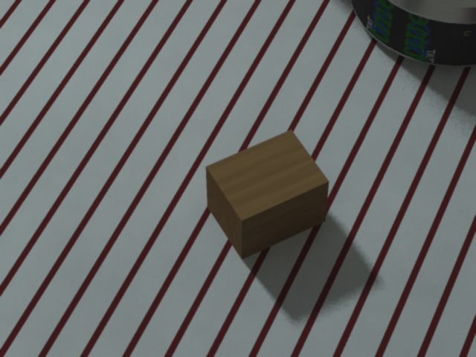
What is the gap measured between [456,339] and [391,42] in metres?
0.137

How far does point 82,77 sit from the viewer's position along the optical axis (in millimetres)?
533

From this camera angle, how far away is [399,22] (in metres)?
0.521

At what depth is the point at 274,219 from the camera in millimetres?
469

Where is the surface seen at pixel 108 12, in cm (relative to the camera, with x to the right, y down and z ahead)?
(-5.6, -7.2, 55.5)

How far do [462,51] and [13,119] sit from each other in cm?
18.5

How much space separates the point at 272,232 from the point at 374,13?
0.369 feet

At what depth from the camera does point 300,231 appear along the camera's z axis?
485 mm

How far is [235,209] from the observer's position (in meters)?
0.461

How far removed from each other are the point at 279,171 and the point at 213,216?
0.036 metres

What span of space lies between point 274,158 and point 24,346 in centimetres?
11.3

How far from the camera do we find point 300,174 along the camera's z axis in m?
0.470

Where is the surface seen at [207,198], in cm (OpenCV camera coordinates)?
(-1.1, 0.7, 48.8)

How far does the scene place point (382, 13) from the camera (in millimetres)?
525

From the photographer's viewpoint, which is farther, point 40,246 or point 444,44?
point 444,44

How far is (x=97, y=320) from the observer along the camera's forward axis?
46.4cm

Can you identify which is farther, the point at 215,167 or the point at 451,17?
the point at 451,17

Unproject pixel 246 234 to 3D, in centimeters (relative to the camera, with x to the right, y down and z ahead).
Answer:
(0.3, 2.0, 46.7)

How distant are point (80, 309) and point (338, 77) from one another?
0.149m

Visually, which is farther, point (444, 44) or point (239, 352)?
point (444, 44)

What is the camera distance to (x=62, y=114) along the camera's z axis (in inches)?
20.52
